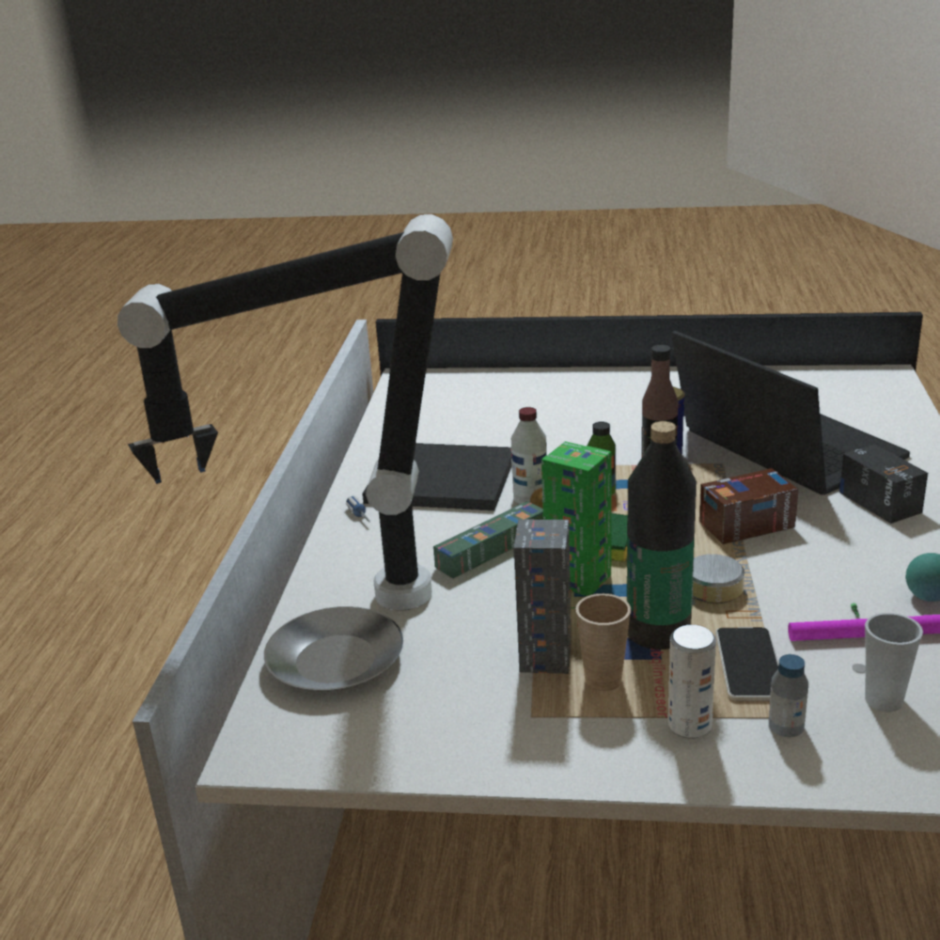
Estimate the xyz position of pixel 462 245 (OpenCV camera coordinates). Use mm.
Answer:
(-34, -1072, 5596)

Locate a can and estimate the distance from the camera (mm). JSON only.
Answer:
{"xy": [691, 681], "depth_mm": 1369}

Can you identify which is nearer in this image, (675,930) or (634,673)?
(634,673)

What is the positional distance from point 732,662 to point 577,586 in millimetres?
265

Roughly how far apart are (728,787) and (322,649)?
581mm

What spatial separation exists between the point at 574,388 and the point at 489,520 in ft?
2.005

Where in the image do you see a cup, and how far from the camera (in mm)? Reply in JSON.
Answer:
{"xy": [889, 659], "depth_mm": 1395}

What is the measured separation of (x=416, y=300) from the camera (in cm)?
148.3

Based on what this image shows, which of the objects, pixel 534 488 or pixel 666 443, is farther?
pixel 534 488

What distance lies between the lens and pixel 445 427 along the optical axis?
2231mm

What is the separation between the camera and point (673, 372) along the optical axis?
2.400m

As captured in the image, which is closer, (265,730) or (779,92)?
(265,730)

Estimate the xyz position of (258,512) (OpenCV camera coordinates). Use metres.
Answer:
(-0.317, 0.064, 1.761)

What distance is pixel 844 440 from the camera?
2.064 metres

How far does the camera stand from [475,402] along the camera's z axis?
91.46 inches

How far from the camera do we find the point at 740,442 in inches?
80.22

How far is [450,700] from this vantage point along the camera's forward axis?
1505 millimetres

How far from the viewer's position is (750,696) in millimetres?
1465

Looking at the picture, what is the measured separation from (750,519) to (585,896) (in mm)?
770
